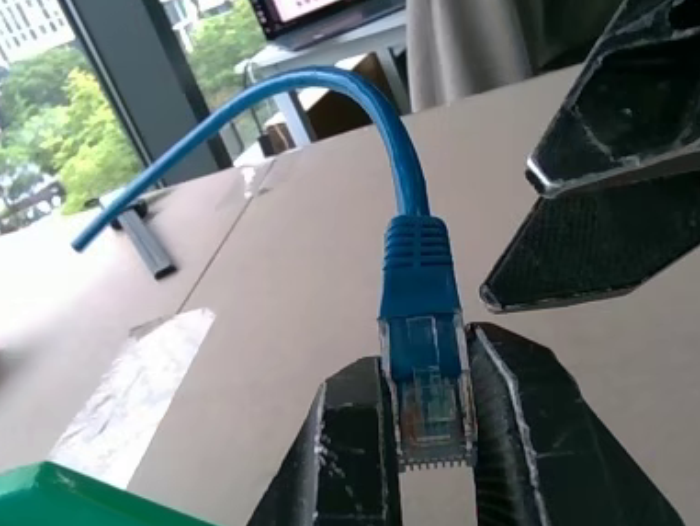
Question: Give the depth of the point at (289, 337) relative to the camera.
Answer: 35.0 centimetres

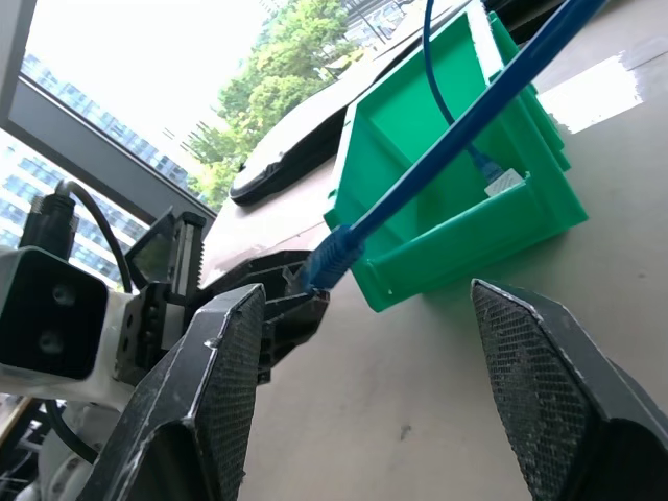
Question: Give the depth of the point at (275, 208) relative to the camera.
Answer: 58.8 centimetres

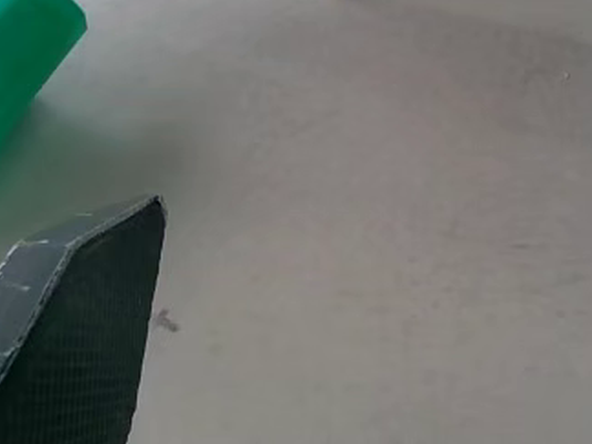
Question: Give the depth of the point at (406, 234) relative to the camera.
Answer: 22.7 centimetres

